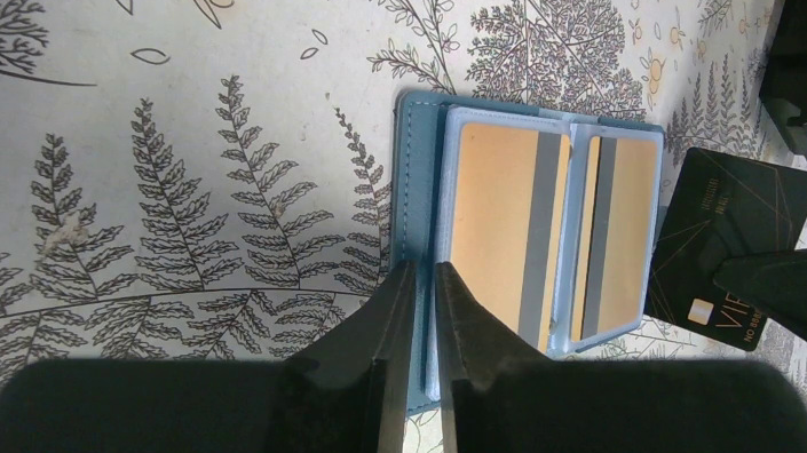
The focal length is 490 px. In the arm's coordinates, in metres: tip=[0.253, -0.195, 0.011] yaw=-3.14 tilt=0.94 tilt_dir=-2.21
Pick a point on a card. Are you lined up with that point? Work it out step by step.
Card: pixel (742, 198)
Where the gripper would land, going straight down: (419, 268)
Offset right in the image ≈ 0.158 m
Offset up in the image ≈ 0.012 m
Image right, in the arm's axes = (cos(yaw), sin(yaw)) = (cos(-3.14), sin(-3.14)) = (-1.000, -0.002)
Image up, in the arm's axes = (-sin(yaw), cos(yaw)) = (0.002, -1.000)
Move = offset right × image right + offset up × image up = 0.158 × (-1.000, -0.002) + 0.012 × (0.002, -1.000) = (-0.158, -0.012) m
Target = tip + move = (0.253, -0.195) + (-0.158, -0.012) = (0.095, -0.207) m
Distance to move = √((-0.158)² + (-0.012)²) = 0.158 m
Lined up (within 0.02 m)? 0.158 ≥ 0.02, so no
